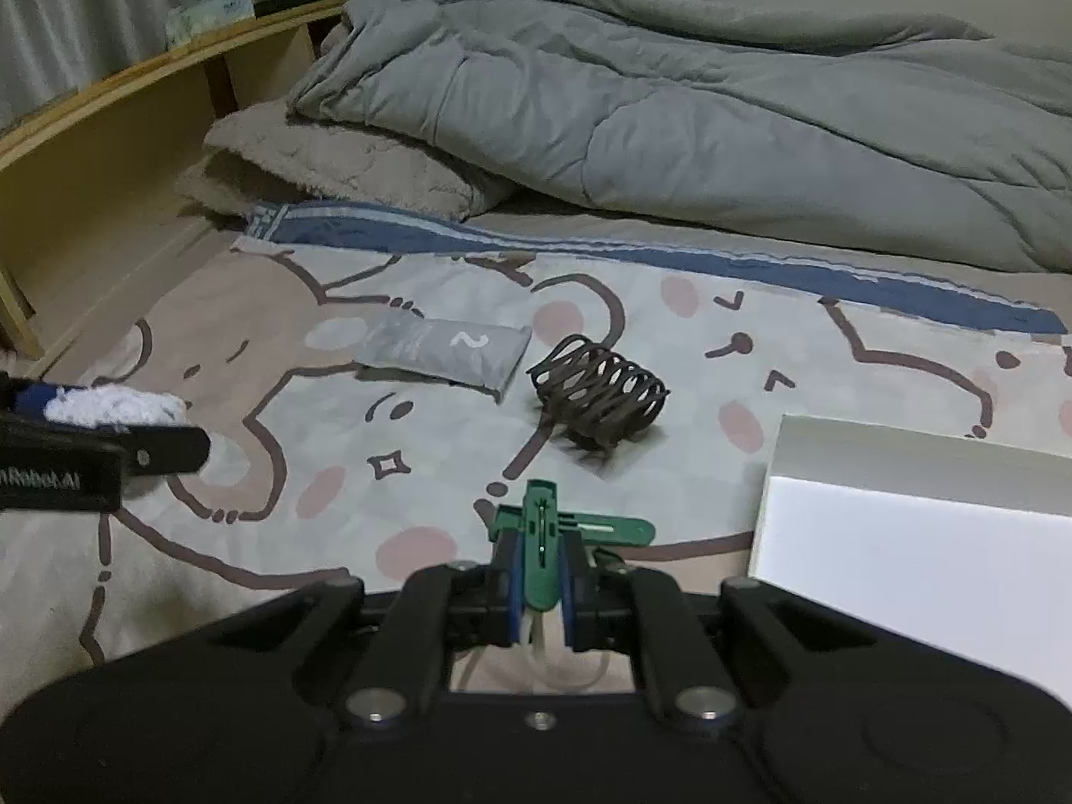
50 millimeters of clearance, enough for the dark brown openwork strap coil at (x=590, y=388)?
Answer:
No.
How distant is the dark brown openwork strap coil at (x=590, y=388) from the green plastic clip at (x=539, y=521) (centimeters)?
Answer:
22.1 centimeters.
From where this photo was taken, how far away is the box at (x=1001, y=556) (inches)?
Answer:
9.8 inches.
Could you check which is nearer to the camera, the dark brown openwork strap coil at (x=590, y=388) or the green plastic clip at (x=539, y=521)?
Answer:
The green plastic clip.
